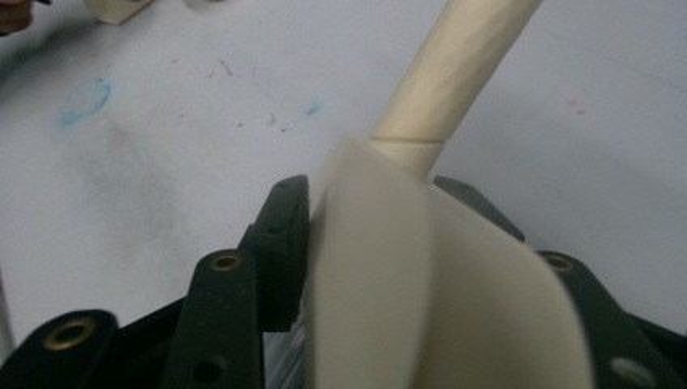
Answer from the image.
how far away is the point at x=294, y=28 from the camera in this shot
249 millimetres
Next, the distance between the point at x=235, y=263 and the point at x=627, y=88.
195 millimetres
how far is it the point at x=294, y=28 to the point at x=230, y=89
63 millimetres
I'm trying to tell which is farther from the camera, the point at x=117, y=42 or the point at x=235, y=263.
the point at x=117, y=42
Would you say the point at x=59, y=235 or the point at x=627, y=88 is farther from the camera?
the point at x=59, y=235
Could you figure out which of the point at x=230, y=89 and the point at x=642, y=85 is farther away?
the point at x=230, y=89
How far does the point at x=59, y=235 sit from the point at x=642, y=85?
346 millimetres
